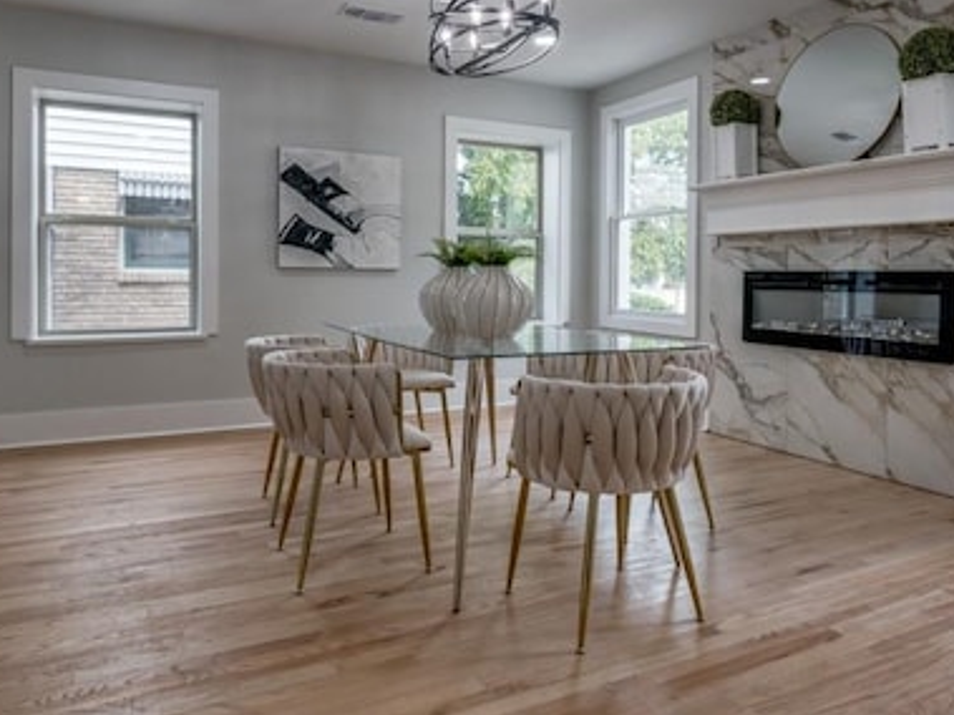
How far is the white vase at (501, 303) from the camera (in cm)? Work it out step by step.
Opposite edges: (492, 264), (492, 343)
Real size ≈ 30.7 cm
Apparent size = 343 - 264 = 79 px
Focal length ≈ 740 px
Depth = focal length * real size / apparent size = 740 * 30.7 / 79 = 287.6 cm
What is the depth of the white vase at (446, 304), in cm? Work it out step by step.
Opposite edges: (443, 266), (443, 334)
Real size ≈ 27.1 cm
Apparent size = 334 - 266 = 68 px
Depth = focal length * real size / apparent size = 740 * 27.1 / 68 = 294.9 cm
